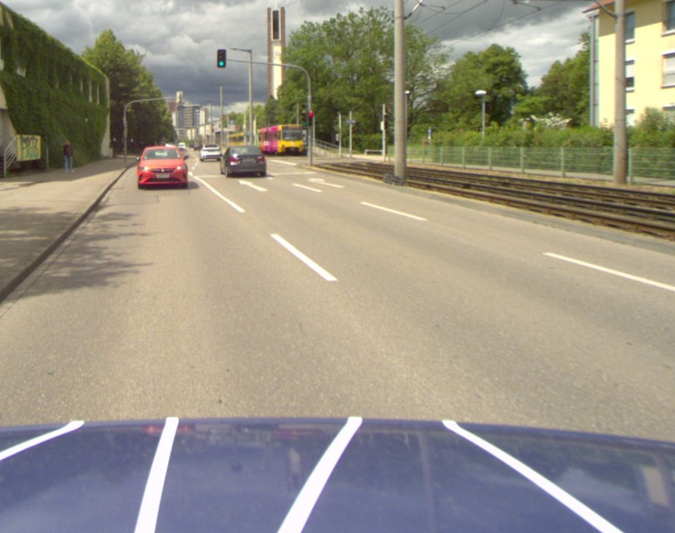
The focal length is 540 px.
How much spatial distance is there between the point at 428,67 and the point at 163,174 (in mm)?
54607

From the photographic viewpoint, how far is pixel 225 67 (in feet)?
93.2

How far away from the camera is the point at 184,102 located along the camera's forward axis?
4498cm

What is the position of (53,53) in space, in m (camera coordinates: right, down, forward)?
(-17.16, -12.68, 28.44)

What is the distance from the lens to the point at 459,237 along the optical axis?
9.67m

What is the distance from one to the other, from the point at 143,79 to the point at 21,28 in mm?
31387

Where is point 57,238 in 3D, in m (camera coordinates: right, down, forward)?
(-4.65, -0.32, 8.34)

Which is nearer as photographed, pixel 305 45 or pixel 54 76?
pixel 54 76

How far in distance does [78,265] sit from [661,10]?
109 ft

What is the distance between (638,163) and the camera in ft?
64.5

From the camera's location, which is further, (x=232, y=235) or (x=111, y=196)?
(x=111, y=196)

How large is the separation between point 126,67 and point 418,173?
121 ft

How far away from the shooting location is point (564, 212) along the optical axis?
571 inches

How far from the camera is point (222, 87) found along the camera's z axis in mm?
69820

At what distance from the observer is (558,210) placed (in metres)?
14.9

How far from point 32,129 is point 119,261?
23190mm

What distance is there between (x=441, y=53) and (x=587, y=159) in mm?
46729

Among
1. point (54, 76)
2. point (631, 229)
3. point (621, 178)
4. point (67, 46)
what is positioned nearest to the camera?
point (631, 229)

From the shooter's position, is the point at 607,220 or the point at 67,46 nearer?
the point at 607,220

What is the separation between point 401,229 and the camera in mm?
10414

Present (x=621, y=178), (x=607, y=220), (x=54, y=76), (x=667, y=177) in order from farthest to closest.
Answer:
(x=54, y=76)
(x=667, y=177)
(x=621, y=178)
(x=607, y=220)

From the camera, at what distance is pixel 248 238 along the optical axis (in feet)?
30.4

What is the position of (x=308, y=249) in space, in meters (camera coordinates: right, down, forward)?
(-0.50, -0.24, 8.47)
